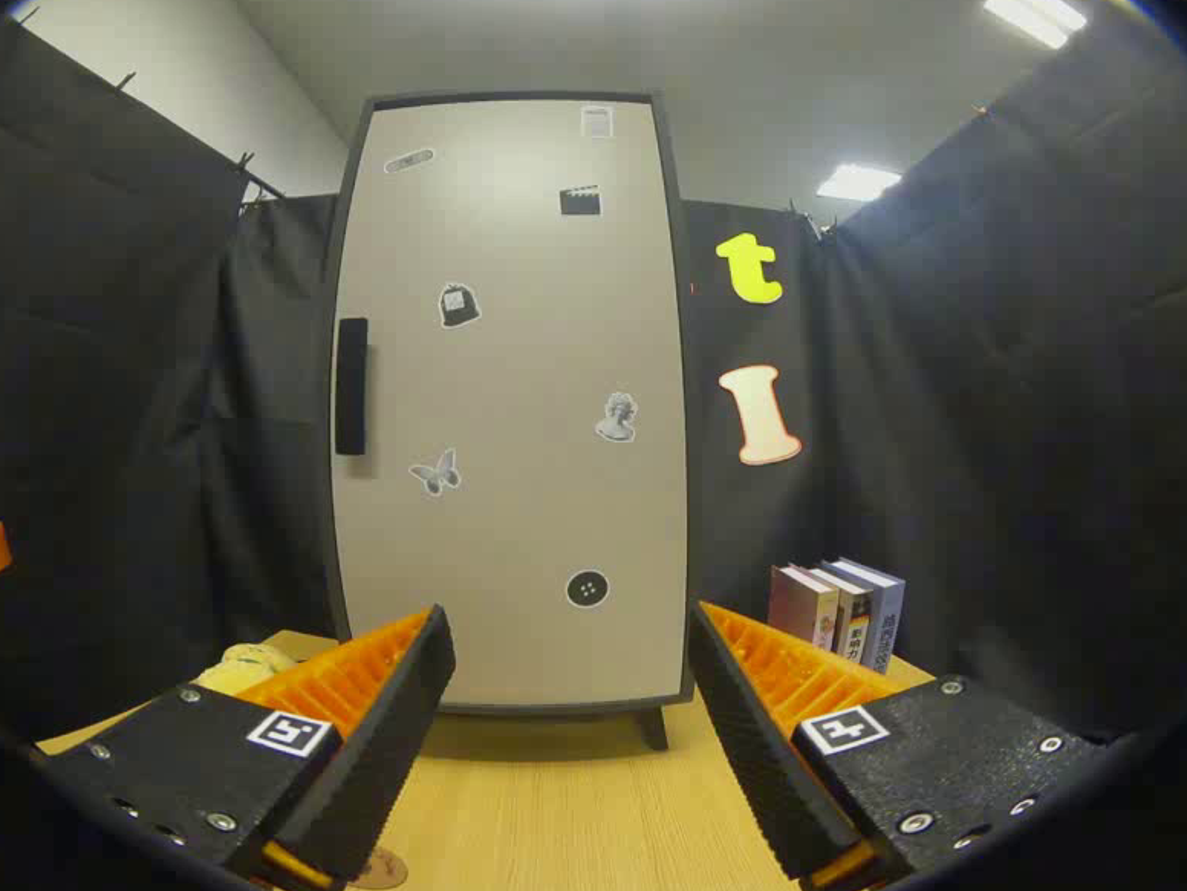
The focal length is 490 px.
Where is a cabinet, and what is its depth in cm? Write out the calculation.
Location: (514, 404)
Endpoints: (334, 406), (684, 399)
Apparent span = sqrt((684 - 334)^2 + (406 - 399)^2) = 350 px
True span: about 35.0 cm
Distance = focal length * true span / apparent span = 490 * 35.0 / 350 = 49.0 cm
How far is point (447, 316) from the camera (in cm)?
47.6
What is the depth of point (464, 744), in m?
0.48
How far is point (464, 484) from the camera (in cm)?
45.8
